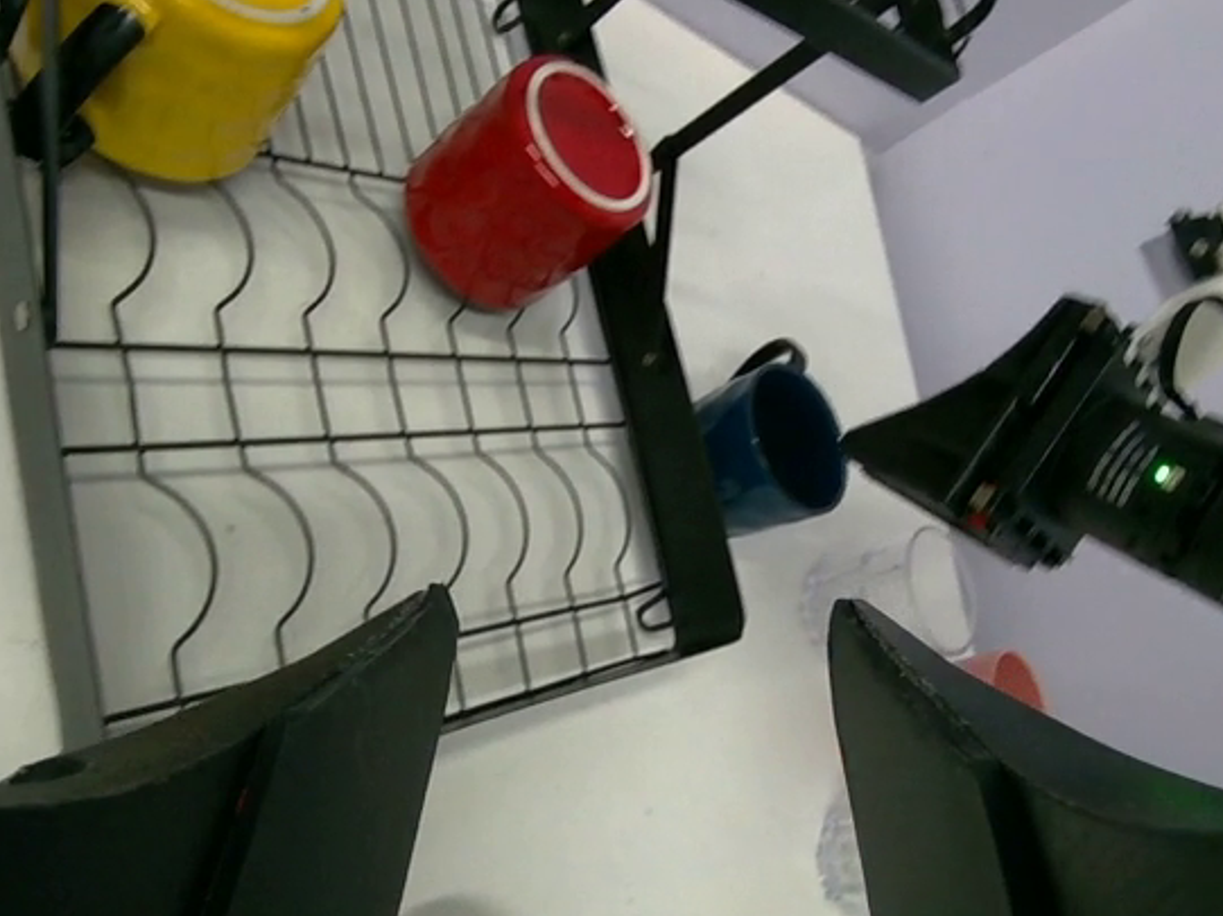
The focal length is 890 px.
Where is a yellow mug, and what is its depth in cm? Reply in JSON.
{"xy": [188, 55], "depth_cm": 28.0}
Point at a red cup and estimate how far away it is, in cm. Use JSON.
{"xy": [539, 175], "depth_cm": 36.4}
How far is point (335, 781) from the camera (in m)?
0.100
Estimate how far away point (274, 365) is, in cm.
36.9
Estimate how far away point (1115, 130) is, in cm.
74.1
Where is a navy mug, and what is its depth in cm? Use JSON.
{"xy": [751, 455], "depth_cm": 46.6}
